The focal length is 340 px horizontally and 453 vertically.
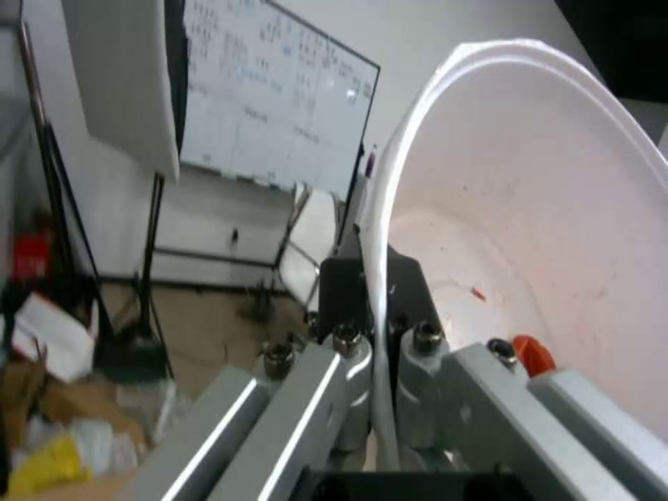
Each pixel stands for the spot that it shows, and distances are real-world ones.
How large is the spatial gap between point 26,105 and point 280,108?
60.72 inches

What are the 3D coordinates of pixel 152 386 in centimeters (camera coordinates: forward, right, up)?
(172.1, -92.8, -51.7)

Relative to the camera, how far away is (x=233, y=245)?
291.7cm

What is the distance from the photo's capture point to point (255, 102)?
2.51 m

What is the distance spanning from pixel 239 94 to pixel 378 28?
1.33 metres

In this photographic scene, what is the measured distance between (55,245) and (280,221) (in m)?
1.62

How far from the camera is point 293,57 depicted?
2577 mm

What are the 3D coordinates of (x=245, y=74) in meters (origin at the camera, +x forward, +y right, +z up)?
(2.415, -0.623, 0.960)

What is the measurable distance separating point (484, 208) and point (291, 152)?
2687 millimetres

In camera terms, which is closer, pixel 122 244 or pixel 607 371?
pixel 607 371

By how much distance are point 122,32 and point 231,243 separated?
1.83m

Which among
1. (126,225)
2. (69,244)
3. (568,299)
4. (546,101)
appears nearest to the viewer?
(546,101)

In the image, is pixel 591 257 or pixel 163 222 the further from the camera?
pixel 163 222

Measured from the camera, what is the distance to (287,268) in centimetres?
223.9

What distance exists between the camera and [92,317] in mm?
1866

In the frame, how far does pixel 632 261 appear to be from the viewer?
0.671 feet

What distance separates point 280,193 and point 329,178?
1.524ft

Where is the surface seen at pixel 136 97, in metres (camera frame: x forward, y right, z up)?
(1.257, -0.739, 0.435)

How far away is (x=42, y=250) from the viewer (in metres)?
1.95

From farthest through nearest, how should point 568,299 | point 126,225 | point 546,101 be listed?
point 126,225
point 568,299
point 546,101

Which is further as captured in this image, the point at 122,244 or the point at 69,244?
the point at 122,244

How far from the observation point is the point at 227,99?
239.9cm

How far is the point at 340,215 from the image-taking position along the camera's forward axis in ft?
10.91
